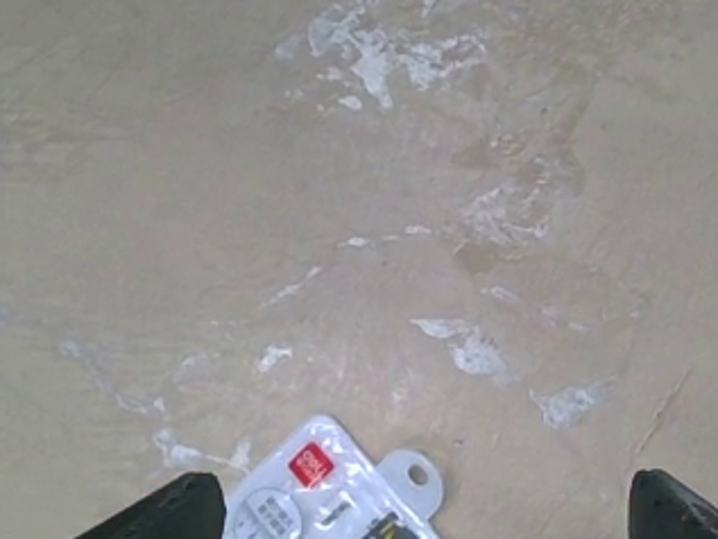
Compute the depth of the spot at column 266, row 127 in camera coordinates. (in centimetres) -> About 33.9 centimetres.
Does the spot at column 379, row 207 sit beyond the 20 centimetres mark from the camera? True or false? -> true
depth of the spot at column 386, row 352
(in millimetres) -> Estimated at 316 millimetres.
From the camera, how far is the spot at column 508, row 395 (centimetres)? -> That's 30.5 centimetres.
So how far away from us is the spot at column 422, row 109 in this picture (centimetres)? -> It's about 33.0 centimetres away.
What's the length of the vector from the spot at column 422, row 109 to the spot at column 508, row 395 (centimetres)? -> It's about 10.9 centimetres.
